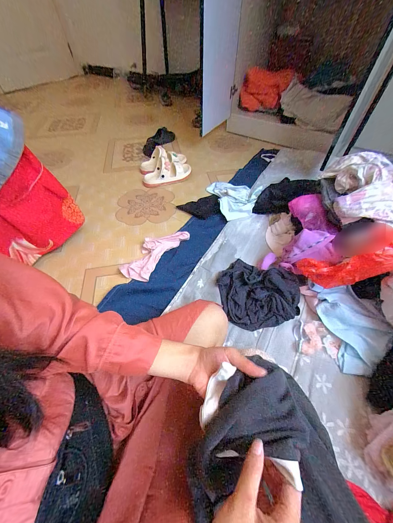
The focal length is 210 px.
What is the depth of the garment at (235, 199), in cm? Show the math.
Endpoints: (206, 188), (263, 188)
Real span ≈ 27.5 cm
Span in pixels = 263 − 206 = 57 px
Distance = focal length × real span ÷ span in pixels = 210 × 27.5 ÷ 57 = 101.3 cm
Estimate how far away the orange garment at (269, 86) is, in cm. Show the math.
Endpoints: (239, 106), (293, 70)
Real span ≈ 41.4 cm
Span in pixels = √((293 − 239)² + (106 − 70)²) = 65 px
Distance = focal length × real span ÷ span in pixels = 210 × 41.4 ÷ 65 = 133.8 cm
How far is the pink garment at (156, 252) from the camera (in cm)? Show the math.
Endpoints: (178, 231), (131, 279)
Real span ≈ 25.5 cm
Span in pixels = √((178 − 131)² + (279 − 231)²) = 67 px
Distance = focal length × real span ÷ span in pixels = 210 × 25.5 ÷ 67 = 79.9 cm
